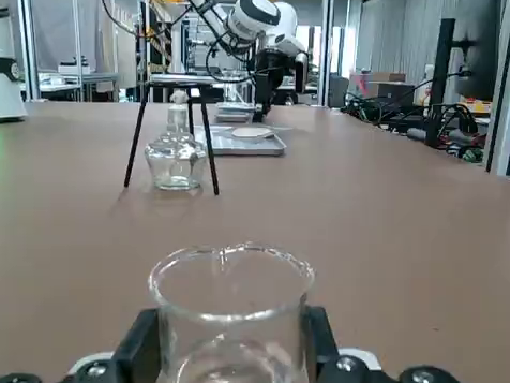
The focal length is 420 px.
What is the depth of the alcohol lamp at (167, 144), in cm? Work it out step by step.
True size ≈ 6.0 cm
Endpoints: (145, 151), (193, 137)
Size in the image = √((193 − 145)² + (151 − 137)²) = 50 px
Distance = focal length × true size / size in the image = 420 × 6.0 / 50 = 50.4 cm
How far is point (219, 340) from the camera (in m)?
0.128
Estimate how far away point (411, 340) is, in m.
0.231
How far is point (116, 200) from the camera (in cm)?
45.4
